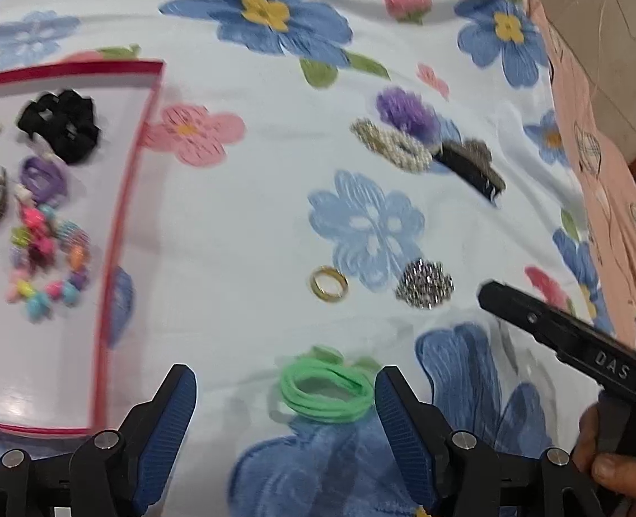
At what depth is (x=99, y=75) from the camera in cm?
23.2

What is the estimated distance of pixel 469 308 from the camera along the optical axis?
258 mm

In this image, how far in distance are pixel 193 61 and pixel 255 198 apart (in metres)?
0.186

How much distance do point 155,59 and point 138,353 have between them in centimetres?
28.2

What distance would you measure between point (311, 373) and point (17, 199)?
0.212 meters

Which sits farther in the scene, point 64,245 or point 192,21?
point 192,21

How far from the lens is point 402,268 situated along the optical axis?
254 millimetres

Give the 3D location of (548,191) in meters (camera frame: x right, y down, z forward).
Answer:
(0.443, -0.134, 0.547)

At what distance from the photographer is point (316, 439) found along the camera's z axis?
129 mm

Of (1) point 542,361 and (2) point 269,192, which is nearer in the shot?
(2) point 269,192

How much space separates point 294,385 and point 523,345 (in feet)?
0.733

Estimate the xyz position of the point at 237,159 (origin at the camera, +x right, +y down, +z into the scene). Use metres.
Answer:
(-0.059, -0.074, 0.245)

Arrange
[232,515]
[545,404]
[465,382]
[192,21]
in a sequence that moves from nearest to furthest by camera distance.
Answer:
[232,515] < [465,382] < [545,404] < [192,21]

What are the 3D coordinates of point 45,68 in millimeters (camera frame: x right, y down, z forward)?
(-238, -181, 203)

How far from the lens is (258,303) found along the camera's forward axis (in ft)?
0.617

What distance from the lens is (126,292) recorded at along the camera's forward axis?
15.8 centimetres

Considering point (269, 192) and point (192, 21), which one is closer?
point (269, 192)

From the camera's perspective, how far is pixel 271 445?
0.121 meters

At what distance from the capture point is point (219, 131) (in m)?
0.255

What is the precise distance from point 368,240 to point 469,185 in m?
0.193

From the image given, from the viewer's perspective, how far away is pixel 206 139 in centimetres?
24.6

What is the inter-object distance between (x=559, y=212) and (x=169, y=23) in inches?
26.94

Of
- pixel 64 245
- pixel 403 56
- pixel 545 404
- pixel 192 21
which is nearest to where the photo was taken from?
pixel 64 245
